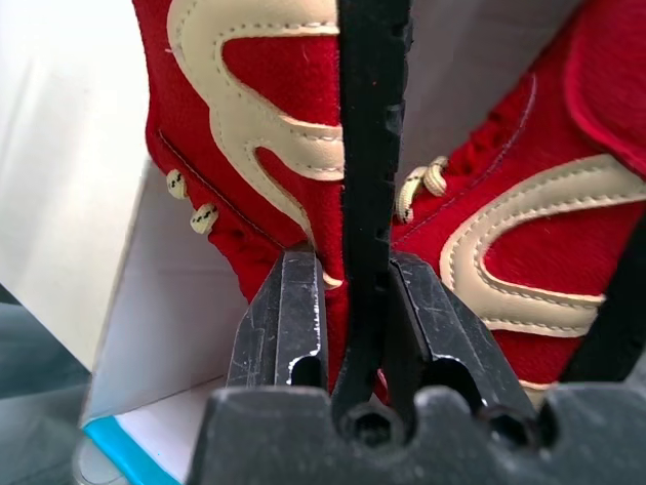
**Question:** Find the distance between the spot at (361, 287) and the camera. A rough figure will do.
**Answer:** Maybe 9 cm.

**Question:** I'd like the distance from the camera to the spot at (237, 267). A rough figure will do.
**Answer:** Approximately 12 cm.

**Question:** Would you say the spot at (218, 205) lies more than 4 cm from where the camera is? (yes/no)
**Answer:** yes

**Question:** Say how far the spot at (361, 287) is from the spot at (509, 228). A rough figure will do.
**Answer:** Straight line: 4 cm.

